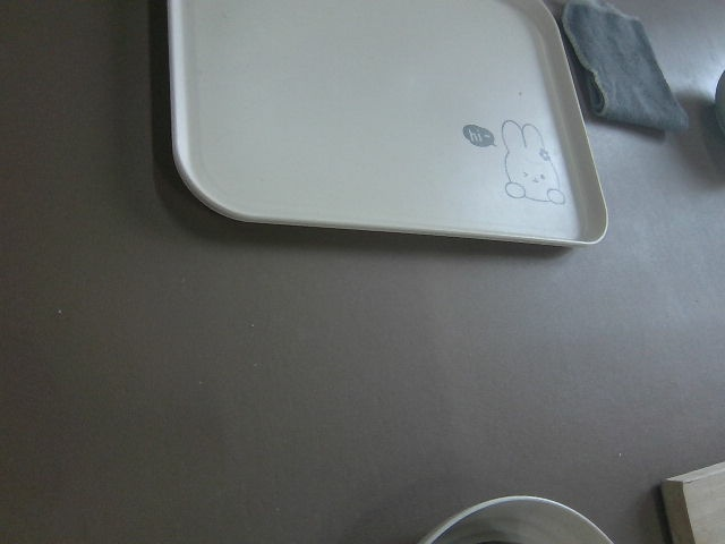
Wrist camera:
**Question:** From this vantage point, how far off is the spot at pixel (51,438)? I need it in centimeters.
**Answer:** 19.5 cm

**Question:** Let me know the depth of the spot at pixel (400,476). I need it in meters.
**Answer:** 0.261 m

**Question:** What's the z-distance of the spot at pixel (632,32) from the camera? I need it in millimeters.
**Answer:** 514 mm

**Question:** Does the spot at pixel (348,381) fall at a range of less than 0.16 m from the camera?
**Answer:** No

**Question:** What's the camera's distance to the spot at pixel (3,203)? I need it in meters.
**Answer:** 0.208 m

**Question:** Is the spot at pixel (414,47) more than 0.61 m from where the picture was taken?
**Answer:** No

